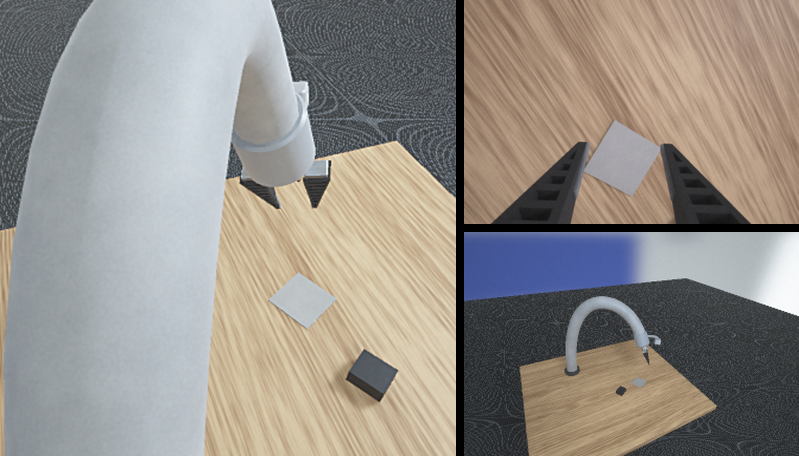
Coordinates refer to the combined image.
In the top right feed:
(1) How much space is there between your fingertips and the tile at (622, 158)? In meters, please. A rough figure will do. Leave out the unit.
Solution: 0.13
